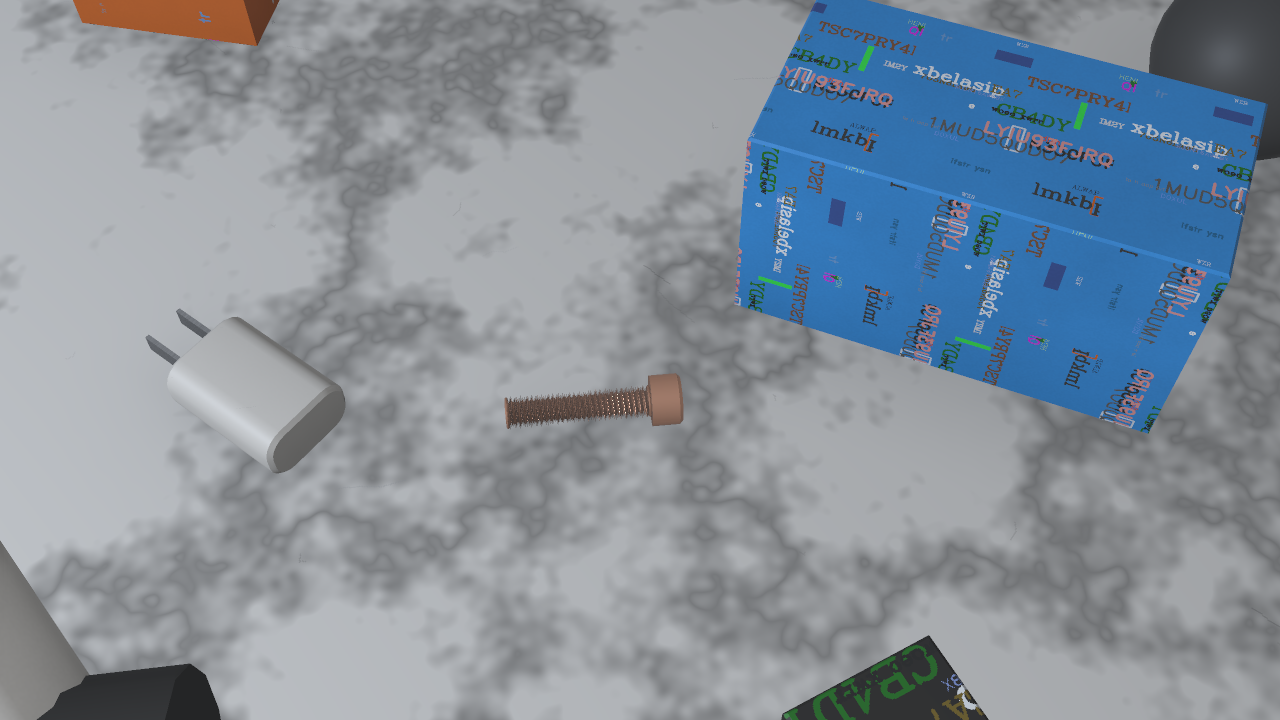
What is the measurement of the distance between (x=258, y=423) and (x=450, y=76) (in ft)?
0.553

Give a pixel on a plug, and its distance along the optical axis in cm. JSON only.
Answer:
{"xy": [253, 391], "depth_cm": 42.8}

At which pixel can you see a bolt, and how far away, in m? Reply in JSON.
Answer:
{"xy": [648, 401], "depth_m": 0.436}

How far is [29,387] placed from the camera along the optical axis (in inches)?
17.83

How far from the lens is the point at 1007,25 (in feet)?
1.786

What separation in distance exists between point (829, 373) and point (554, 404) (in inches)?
3.46

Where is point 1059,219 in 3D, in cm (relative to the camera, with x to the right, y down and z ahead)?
(11.2, -3.8, 38.8)

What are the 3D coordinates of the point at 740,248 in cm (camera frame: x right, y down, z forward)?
(3.1, -3.4, 44.5)

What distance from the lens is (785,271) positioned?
446 mm

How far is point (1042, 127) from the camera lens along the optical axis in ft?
1.338

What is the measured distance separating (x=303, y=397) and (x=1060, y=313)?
0.221 m

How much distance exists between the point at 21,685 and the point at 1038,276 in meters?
0.277

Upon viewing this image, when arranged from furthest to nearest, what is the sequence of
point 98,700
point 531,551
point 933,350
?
1. point 933,350
2. point 531,551
3. point 98,700

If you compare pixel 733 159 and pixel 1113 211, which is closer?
pixel 1113 211

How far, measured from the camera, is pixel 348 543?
421 millimetres

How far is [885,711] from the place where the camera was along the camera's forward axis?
0.974ft

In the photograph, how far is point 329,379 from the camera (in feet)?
1.428

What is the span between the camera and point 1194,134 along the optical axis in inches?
15.98
